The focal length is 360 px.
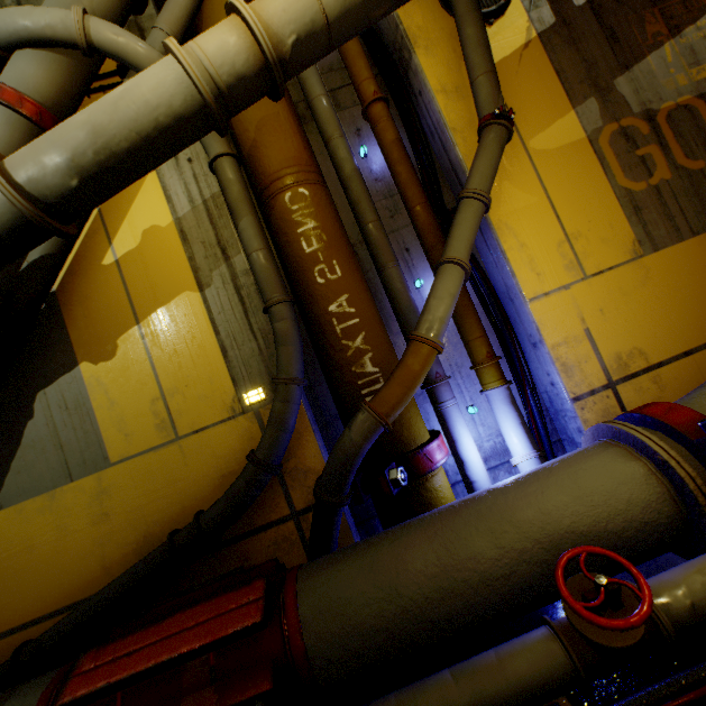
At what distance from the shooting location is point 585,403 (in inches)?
137

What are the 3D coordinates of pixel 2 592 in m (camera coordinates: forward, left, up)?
(3.22, 3.17, -2.16)

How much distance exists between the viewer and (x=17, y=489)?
3.32 meters

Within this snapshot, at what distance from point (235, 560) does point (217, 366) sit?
1804 mm

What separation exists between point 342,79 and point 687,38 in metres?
3.77

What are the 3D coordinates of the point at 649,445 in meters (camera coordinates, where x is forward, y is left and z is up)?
(2.25, -1.86, -0.58)

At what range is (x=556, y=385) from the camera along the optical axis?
361 cm

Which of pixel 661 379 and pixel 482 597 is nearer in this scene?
pixel 482 597

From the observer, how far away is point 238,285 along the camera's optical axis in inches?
140

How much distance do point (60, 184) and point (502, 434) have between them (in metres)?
4.39

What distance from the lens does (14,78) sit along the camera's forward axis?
2965 millimetres

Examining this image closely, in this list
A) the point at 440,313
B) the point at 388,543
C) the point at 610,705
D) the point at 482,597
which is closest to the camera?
the point at 610,705

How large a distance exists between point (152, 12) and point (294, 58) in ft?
8.24

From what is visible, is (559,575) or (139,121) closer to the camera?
(559,575)

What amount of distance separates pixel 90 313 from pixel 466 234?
3659 mm

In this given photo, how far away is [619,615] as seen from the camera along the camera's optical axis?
163 centimetres

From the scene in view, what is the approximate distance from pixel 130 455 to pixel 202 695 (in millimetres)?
2102

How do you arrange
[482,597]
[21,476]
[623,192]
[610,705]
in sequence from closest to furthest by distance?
1. [610,705]
2. [482,597]
3. [21,476]
4. [623,192]

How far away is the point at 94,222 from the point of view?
142 inches

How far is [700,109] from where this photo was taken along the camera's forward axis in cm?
385

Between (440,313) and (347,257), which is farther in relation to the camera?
(347,257)

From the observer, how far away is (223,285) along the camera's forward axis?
3561 millimetres

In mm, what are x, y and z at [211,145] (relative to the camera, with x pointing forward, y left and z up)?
(3429, 1347, 1975)
